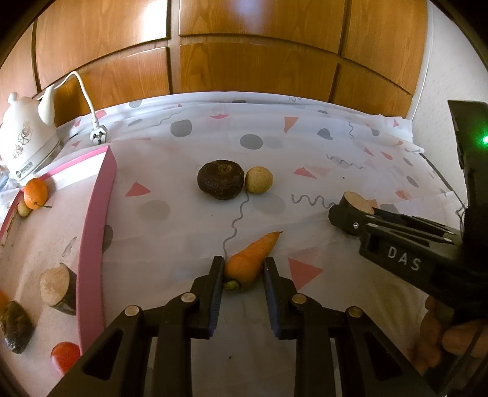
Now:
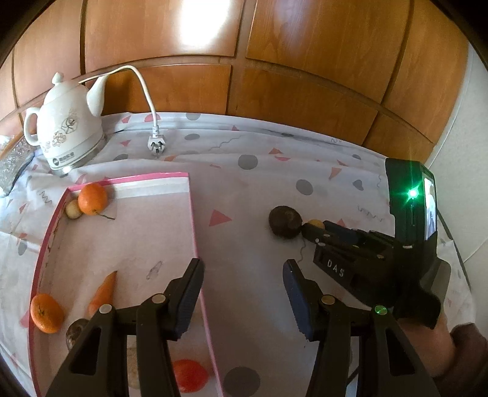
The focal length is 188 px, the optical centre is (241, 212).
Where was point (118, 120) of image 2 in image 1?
[71, 126]
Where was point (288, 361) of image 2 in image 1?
[218, 369]
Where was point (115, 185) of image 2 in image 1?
[53, 177]
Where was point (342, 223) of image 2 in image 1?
[304, 172]
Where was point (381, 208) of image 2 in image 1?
[360, 156]
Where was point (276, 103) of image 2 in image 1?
[219, 72]
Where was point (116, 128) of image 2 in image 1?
[70, 134]
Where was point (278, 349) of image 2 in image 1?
[198, 348]
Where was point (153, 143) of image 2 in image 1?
[94, 135]
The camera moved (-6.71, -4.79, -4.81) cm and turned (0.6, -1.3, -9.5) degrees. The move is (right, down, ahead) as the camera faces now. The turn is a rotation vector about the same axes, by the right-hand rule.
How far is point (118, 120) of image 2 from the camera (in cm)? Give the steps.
In image 1: (71, 126)
Lens distortion: too large to triangulate
Estimated depth ≈ 31.3 cm
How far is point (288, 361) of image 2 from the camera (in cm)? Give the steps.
In image 1: (218, 369)
Lens distortion: too large to triangulate
Estimated depth ≈ 12.3 cm
